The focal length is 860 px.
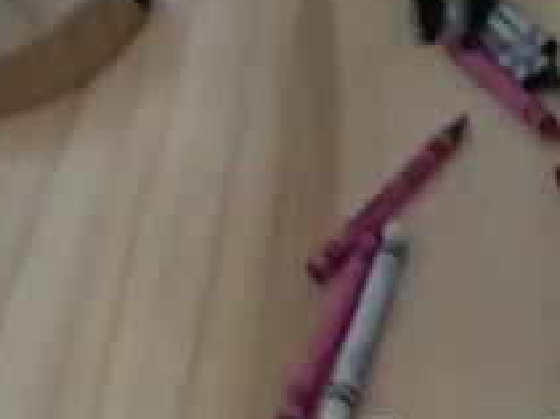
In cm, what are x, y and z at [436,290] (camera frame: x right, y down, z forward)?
(5.5, 2.8, 29.5)

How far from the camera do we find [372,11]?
0.428 metres

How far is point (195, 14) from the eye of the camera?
488mm

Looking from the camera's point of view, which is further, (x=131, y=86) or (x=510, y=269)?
(x=131, y=86)

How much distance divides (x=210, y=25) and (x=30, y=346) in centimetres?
20.3

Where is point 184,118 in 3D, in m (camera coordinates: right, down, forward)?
(-0.043, -0.042, 0.423)

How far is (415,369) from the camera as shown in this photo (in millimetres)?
276

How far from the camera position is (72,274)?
0.375m

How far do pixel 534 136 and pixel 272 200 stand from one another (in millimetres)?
109

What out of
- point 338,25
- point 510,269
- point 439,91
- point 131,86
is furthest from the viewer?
point 131,86

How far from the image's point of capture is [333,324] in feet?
0.967

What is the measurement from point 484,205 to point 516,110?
47 millimetres

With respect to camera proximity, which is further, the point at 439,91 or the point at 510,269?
the point at 439,91

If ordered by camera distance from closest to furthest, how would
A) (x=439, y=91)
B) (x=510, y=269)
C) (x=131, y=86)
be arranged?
(x=510, y=269) < (x=439, y=91) < (x=131, y=86)

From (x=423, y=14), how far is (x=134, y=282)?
16.0cm

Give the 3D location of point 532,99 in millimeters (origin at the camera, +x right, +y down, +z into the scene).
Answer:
(99, -43, 333)

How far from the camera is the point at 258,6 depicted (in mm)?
470

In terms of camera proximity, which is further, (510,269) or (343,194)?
(343,194)

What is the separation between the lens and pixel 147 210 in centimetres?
38.5

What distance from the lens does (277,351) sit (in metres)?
0.304

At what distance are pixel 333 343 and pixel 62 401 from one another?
0.108m

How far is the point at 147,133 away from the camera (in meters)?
0.426

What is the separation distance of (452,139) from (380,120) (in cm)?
3.9
